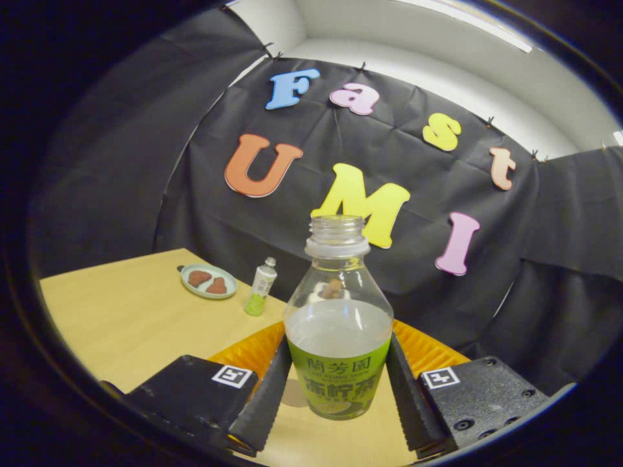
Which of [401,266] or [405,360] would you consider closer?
[405,360]

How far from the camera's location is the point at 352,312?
9.6 centimetres

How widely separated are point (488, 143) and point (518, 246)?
26.20 inches

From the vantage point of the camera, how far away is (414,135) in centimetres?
78.9

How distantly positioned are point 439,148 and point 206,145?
1141 mm

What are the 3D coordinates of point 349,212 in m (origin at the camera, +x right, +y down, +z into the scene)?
(0.151, -0.098, 0.827)

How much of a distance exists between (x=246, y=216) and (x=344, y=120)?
66.4cm

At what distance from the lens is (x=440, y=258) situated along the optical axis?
0.760 meters

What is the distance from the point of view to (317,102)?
2.771 ft

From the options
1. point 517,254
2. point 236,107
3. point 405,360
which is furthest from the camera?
point 236,107

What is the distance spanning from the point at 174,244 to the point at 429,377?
3.713ft

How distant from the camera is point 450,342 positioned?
72.5 centimetres

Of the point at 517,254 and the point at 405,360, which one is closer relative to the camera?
the point at 405,360

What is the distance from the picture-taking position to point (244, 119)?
34.38 inches

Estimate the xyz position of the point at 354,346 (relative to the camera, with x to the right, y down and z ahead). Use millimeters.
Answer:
(19, 64, 88)

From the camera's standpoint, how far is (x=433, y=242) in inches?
30.30

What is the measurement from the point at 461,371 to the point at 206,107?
1.326 meters

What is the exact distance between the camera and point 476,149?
0.735 metres

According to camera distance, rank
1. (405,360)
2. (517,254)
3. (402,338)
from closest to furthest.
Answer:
(405,360), (402,338), (517,254)

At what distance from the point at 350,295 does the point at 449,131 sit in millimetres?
1112

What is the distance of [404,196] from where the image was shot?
80.7 cm

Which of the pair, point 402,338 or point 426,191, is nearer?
point 402,338

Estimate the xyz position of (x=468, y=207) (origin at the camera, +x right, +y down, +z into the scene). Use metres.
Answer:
(0.708, -0.142, 0.749)
